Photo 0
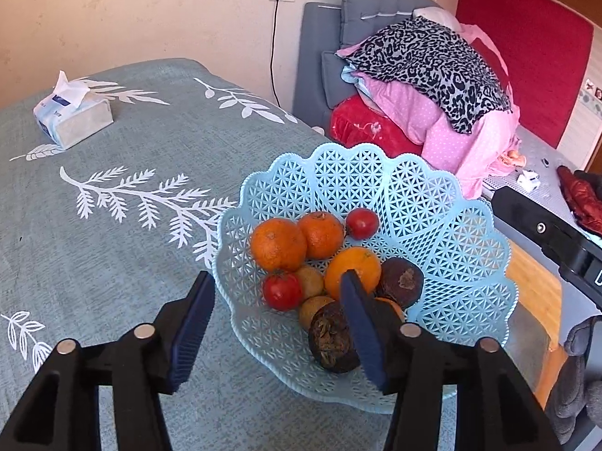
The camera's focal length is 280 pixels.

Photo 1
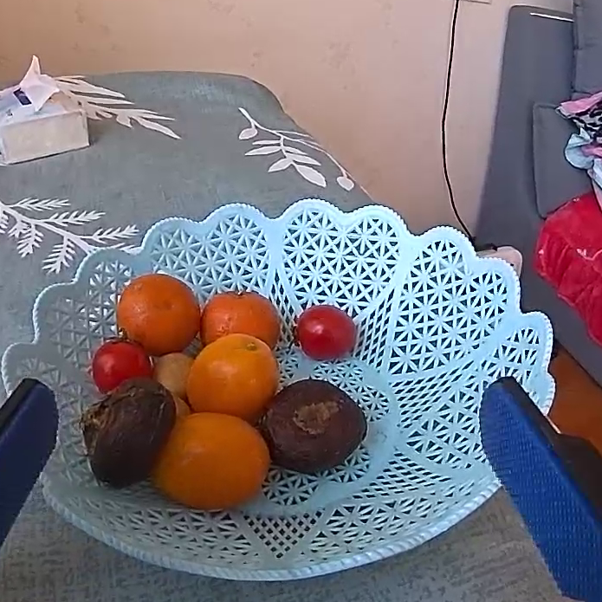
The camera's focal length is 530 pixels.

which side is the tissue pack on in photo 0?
left

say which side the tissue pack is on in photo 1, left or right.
left

